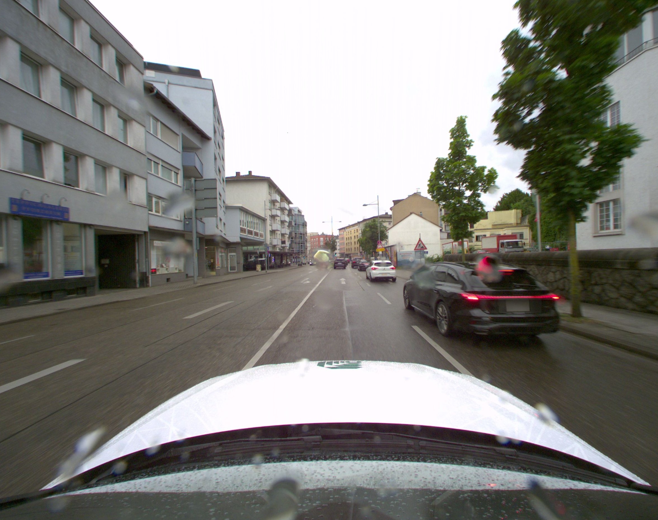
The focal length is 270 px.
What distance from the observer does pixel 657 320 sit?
5.57 meters

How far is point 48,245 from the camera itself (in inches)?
483

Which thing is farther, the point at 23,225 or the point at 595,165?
the point at 23,225

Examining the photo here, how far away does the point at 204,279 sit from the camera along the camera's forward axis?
25326 mm

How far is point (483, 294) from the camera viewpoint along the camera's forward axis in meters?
4.49

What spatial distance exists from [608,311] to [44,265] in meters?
21.6

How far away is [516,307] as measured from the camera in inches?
170

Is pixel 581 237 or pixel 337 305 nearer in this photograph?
pixel 337 305

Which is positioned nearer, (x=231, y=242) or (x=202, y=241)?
(x=202, y=241)

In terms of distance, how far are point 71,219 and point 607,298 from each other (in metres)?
20.6

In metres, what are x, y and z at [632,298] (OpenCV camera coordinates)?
(7.49, 0.94, 6.47)

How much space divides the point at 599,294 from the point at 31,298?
20.5m

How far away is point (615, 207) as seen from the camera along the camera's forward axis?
16076 mm

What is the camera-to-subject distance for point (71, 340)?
18.9ft

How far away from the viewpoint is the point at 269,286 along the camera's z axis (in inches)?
628

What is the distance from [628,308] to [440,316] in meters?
5.26

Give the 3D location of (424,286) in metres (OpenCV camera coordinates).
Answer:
(2.27, 0.63, 6.36)

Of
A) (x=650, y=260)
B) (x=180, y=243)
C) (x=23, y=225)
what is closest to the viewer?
(x=650, y=260)

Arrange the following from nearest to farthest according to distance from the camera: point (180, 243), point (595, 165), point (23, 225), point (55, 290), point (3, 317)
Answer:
point (595, 165) < point (3, 317) < point (23, 225) < point (55, 290) < point (180, 243)

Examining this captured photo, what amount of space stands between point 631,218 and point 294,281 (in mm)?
20032

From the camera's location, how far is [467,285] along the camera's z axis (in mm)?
4665

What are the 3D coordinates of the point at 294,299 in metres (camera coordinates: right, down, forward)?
(-1.30, 1.48, 10.25)

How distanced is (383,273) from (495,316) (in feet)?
43.2
